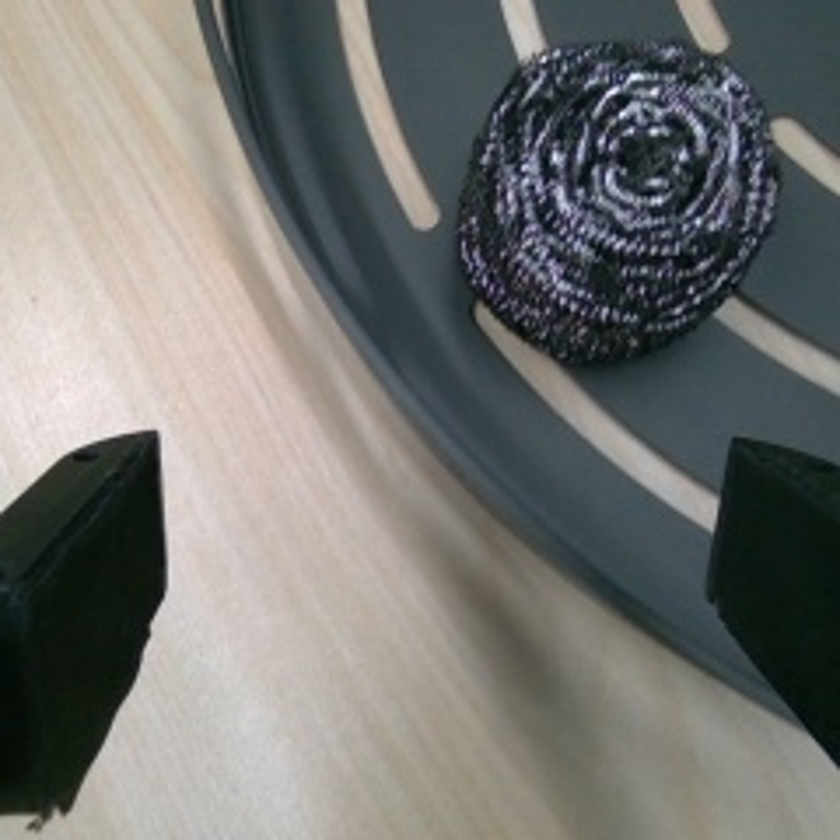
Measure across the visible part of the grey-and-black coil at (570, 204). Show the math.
Real span: about 5.8 cm
Endpoints: (460, 204), (775, 204)
Span in the image = 775 - 460 = 315 px
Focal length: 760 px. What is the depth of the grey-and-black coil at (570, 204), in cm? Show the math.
Distance = focal length * real span / span in the image = 760 * 5.8 / 315 = 14.0 cm
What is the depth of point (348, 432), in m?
0.177
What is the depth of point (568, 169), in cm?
13.9
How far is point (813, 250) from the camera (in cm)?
17.1
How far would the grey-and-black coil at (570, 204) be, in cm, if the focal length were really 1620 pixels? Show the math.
Distance = focal length * real span / span in the image = 1620 * 5.8 / 315 = 29.8 cm
